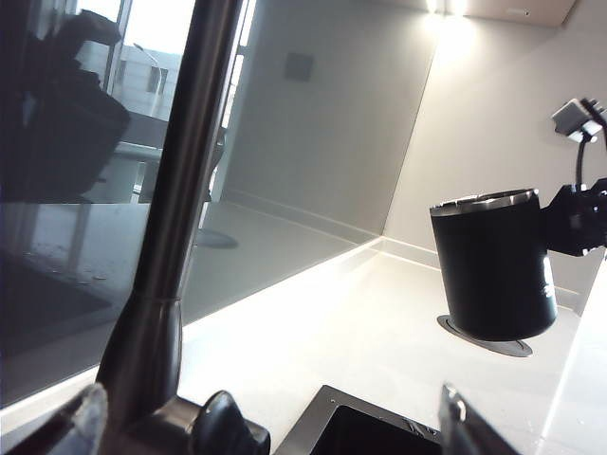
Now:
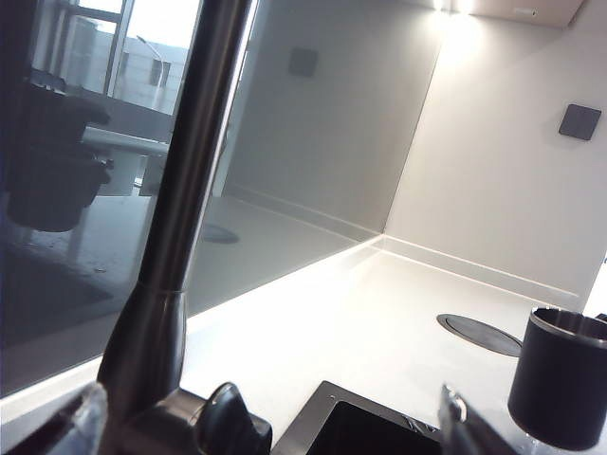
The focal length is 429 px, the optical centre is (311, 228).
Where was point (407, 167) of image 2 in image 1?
[405, 168]
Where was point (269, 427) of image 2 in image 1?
[267, 434]
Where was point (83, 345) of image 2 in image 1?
[81, 354]
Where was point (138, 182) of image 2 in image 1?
[138, 189]
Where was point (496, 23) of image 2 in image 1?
[489, 23]
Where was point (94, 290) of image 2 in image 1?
[91, 299]
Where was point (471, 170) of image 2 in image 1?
[469, 170]
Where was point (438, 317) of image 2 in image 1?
[438, 318]
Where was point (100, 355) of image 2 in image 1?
[97, 365]
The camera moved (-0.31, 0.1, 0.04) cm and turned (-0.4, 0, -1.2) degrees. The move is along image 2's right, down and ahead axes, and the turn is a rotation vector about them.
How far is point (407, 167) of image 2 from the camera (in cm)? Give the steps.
In image 1: (405, 168)
Lens distortion: small
With the camera's turn undone = (405, 168) rotated by (0.4, 0, 1.2) degrees = (406, 167)
Disparity in x = 406 - 407 = -1 px, too small to triangulate
Depth by eye ≈ 136.4 cm
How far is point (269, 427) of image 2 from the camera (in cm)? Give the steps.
In image 1: (267, 434)
Lens distortion: small
With the camera's turn undone = (267, 434) rotated by (0.4, 0, 1.2) degrees = (263, 429)
Disparity in x = 263 - 269 = -6 px, too small to triangulate
Depth by eye ≈ 21.5 cm
